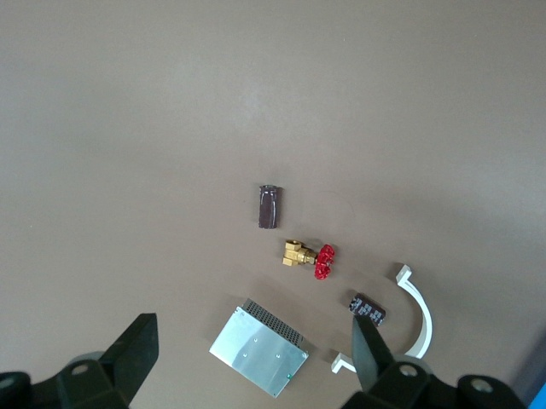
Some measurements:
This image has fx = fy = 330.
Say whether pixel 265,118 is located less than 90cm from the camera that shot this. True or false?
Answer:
True
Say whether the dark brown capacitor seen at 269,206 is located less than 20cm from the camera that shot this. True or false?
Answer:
False
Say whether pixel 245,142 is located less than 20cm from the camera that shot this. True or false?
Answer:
False
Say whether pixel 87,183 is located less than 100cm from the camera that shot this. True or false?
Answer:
True
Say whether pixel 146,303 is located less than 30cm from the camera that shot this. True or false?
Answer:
False
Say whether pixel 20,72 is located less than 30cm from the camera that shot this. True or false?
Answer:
False
